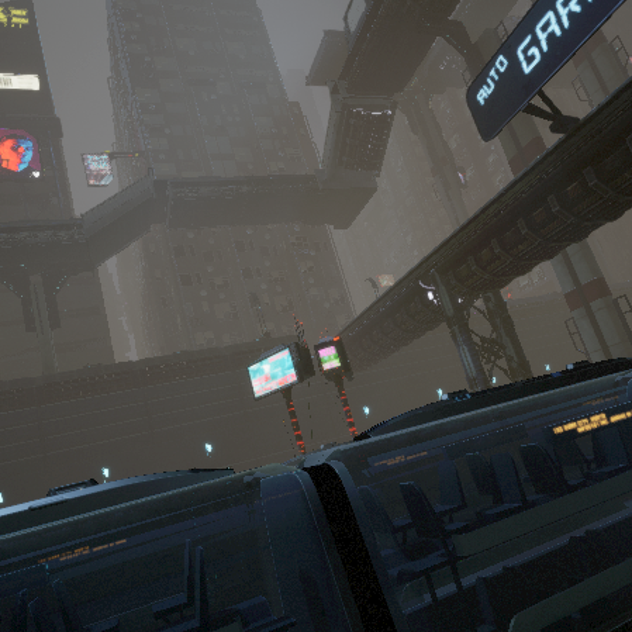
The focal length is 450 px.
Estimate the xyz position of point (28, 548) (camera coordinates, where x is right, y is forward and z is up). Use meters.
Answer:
(-15.40, 21.81, -12.43)

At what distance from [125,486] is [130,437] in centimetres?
2364

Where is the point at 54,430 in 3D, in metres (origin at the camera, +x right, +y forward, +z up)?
(-15.21, 24.52, -6.63)

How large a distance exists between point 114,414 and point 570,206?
24773 mm

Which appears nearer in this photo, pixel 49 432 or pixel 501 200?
pixel 501 200

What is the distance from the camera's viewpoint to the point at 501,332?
22.4m

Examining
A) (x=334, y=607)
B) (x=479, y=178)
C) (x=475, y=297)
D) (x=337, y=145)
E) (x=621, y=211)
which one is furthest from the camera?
(x=479, y=178)

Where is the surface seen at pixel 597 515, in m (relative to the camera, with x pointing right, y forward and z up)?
(5.36, 8.62, -3.85)

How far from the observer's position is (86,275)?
40.7 meters

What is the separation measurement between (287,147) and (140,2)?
926 inches

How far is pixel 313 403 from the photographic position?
1220 inches

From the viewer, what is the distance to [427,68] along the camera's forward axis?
172ft

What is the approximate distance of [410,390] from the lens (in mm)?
34497

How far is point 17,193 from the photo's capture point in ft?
136

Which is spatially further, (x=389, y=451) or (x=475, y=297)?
(x=389, y=451)

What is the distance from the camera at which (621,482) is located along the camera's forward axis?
6.21 metres

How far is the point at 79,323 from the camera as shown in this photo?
123ft

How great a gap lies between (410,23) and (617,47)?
142 ft

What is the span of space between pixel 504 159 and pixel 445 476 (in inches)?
2702

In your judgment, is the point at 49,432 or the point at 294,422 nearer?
the point at 294,422

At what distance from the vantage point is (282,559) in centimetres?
587

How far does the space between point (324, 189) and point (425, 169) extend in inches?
1899

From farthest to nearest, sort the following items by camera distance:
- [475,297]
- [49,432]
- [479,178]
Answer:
[479,178] → [49,432] → [475,297]
